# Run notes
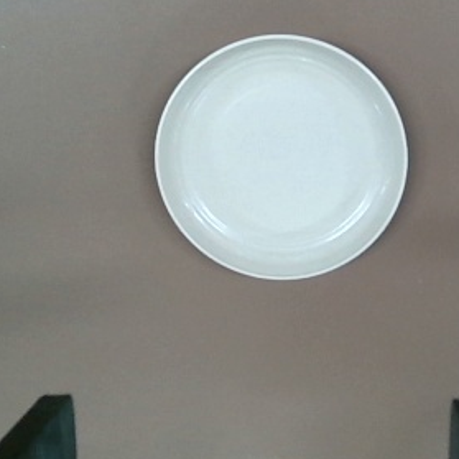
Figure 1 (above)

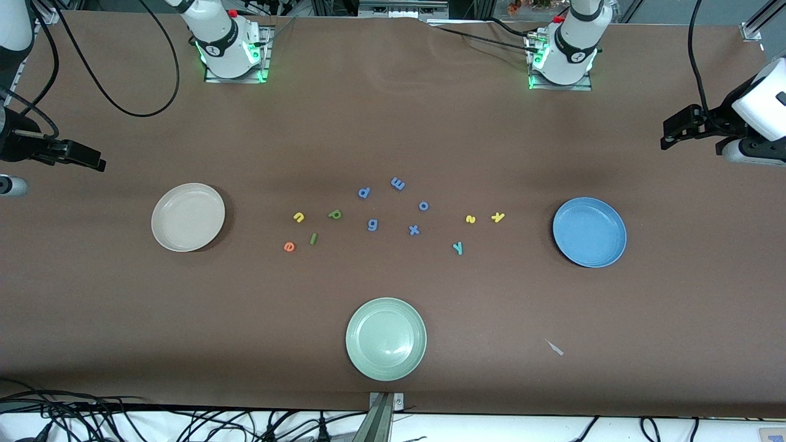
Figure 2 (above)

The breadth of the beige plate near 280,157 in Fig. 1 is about 0.200 meters.
